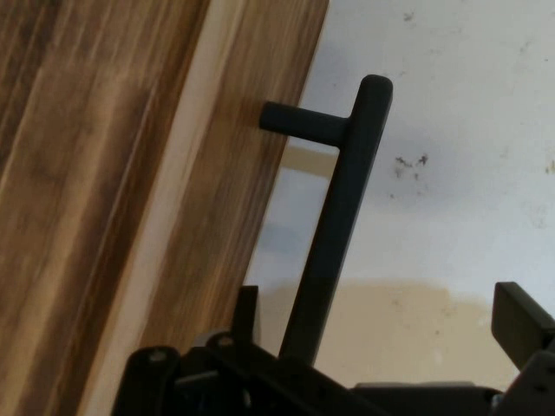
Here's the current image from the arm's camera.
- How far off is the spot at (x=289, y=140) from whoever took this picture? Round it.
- Approx. 13 inches.
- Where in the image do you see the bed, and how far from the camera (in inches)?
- I don't see a bed.
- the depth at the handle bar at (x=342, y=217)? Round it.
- Approx. 9 inches.
